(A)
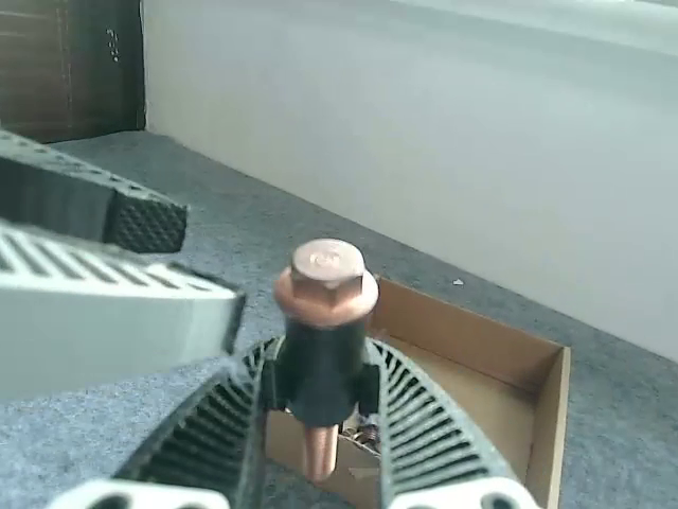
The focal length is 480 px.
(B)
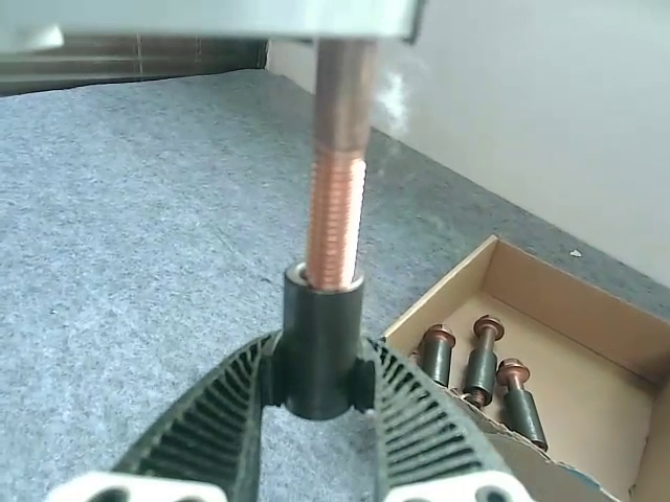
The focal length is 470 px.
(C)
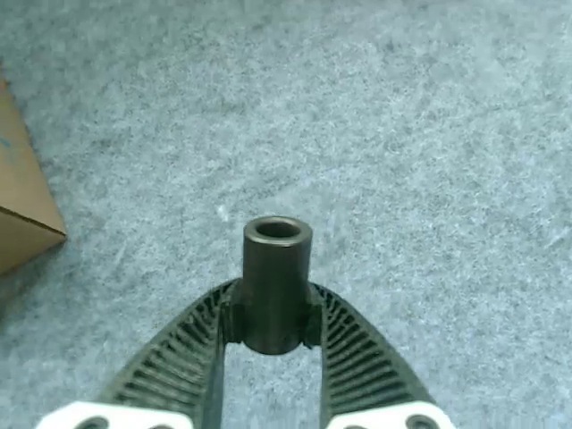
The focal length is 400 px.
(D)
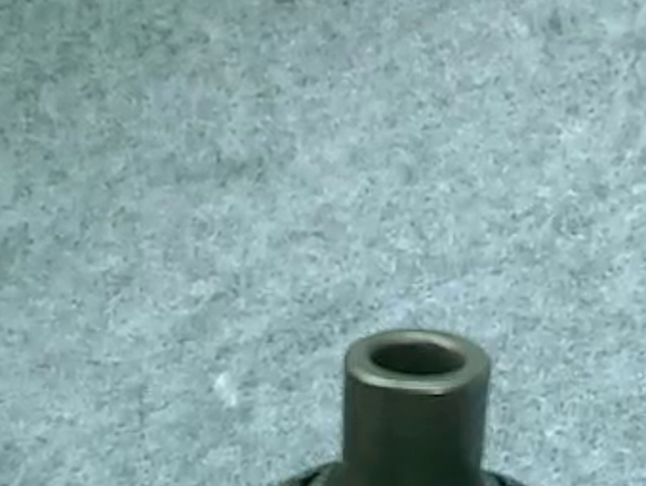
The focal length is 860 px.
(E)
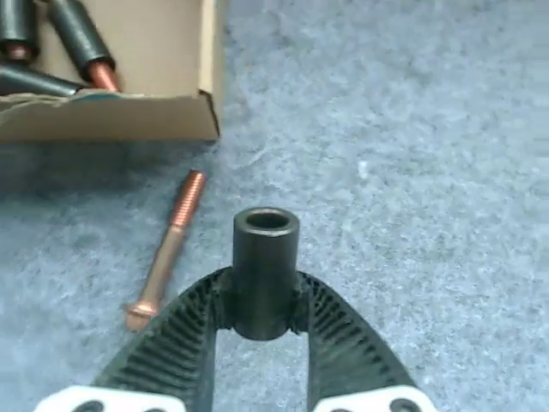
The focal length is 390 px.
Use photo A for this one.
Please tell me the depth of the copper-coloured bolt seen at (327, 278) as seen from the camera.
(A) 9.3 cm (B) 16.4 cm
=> A
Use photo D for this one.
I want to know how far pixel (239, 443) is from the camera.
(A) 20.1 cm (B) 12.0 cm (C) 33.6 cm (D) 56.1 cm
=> A
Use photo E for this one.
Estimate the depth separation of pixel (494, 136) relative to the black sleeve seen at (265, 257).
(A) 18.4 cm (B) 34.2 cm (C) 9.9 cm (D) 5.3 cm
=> C
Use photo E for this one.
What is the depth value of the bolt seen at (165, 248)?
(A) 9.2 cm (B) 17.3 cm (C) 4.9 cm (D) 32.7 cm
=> B
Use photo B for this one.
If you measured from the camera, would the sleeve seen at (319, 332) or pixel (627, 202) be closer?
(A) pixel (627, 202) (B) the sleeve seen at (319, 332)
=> B
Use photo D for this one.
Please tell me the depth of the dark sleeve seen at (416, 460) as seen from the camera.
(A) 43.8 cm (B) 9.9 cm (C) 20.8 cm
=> B
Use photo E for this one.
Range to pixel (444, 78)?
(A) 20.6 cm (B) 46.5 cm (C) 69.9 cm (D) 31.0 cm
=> A
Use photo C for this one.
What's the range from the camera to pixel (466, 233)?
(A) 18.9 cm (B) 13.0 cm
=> A
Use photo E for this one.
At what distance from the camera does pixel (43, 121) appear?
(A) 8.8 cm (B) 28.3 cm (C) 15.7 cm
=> C
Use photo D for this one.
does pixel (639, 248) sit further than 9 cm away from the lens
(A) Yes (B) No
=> A
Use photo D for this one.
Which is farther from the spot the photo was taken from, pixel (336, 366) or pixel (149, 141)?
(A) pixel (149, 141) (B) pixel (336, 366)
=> A
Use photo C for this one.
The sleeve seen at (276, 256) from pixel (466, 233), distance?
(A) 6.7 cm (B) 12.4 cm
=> B
